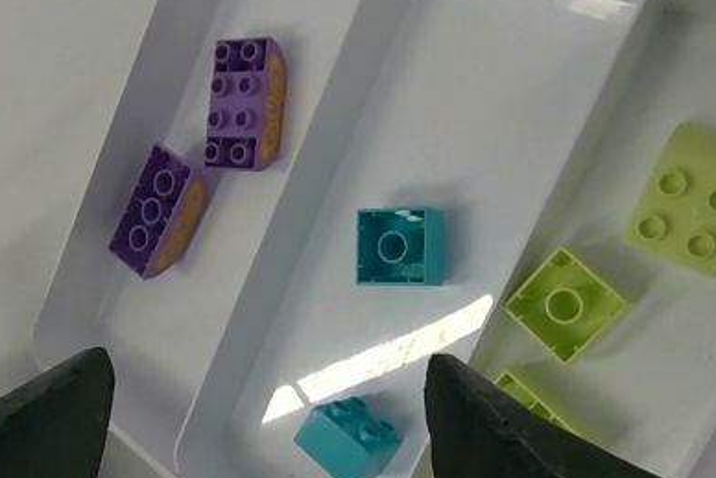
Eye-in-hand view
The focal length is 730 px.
Facing the same way as the lens, would the white tray at pixel column 501, row 80 be off to your right or left? -> Right.
If this photo were rotated 90 degrees counterclockwise, would the white tray at pixel column 501, row 80 end up nearer the top or bottom? -> Top.
